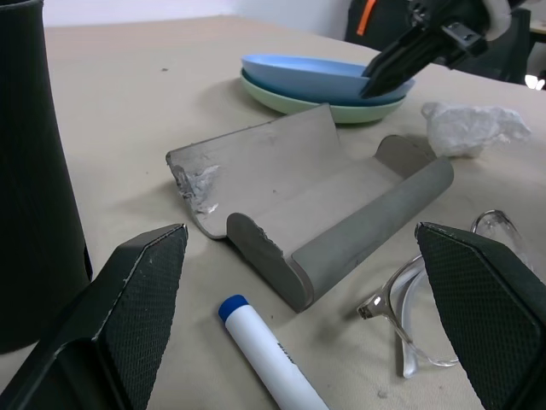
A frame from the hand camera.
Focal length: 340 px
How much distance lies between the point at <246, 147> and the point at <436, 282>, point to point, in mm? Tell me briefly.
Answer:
Taking depth into account, the point at <246, 147> and the point at <436, 282> are 157 millimetres apart.
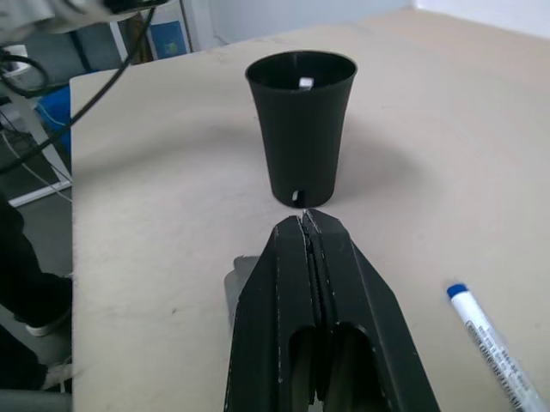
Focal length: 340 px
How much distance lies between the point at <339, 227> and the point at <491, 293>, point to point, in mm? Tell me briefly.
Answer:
Taking depth into account, the point at <339, 227> and the point at <491, 293> are 176 millimetres apart.
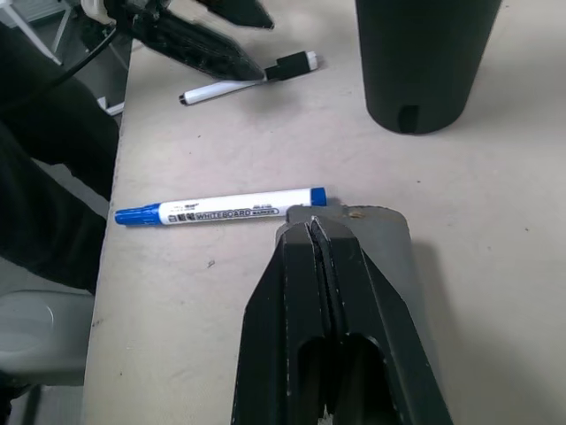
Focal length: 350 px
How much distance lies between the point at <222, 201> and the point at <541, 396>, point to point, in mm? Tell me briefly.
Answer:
Taking depth into account, the point at <222, 201> and the point at <541, 396> are 160 millimetres apart.
